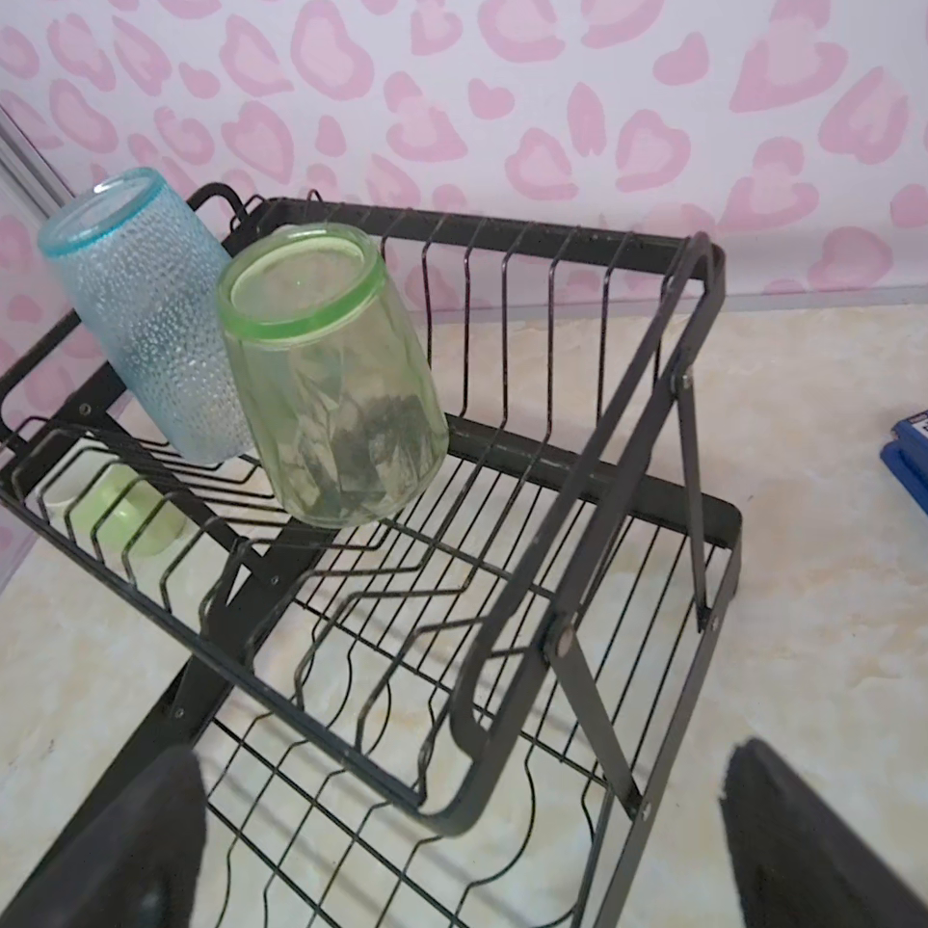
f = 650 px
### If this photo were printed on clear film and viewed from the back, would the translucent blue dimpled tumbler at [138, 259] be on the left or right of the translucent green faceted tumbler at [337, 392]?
Right

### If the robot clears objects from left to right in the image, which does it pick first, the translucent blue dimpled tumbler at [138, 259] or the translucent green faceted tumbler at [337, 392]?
The translucent blue dimpled tumbler

